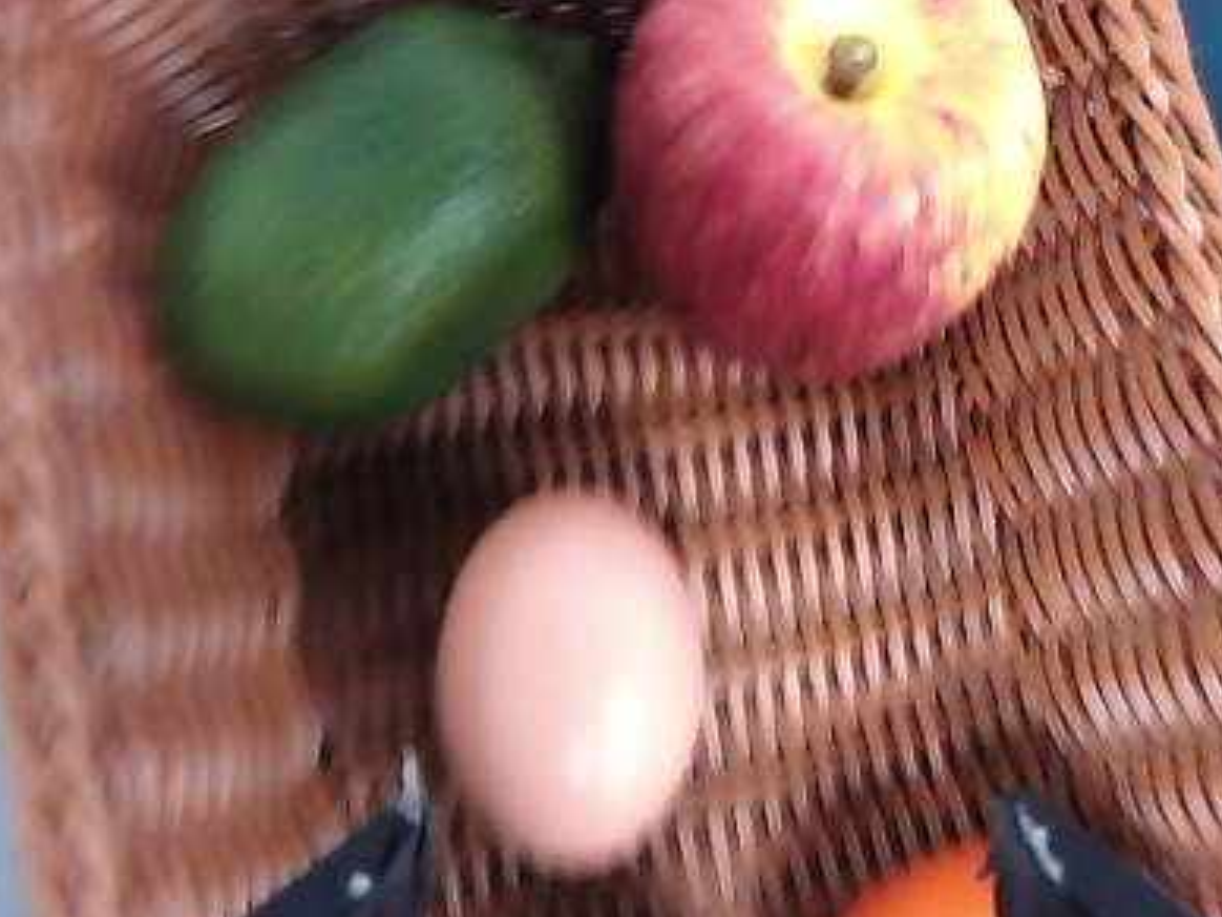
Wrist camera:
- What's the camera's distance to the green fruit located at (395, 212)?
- approx. 21.5 cm
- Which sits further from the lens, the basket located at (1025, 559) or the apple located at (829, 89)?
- the basket
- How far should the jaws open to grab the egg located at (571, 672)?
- approx. 4.3 cm
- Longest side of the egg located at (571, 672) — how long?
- approx. 6.1 cm
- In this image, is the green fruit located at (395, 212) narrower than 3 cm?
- no
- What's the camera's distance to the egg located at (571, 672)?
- approx. 22.3 cm
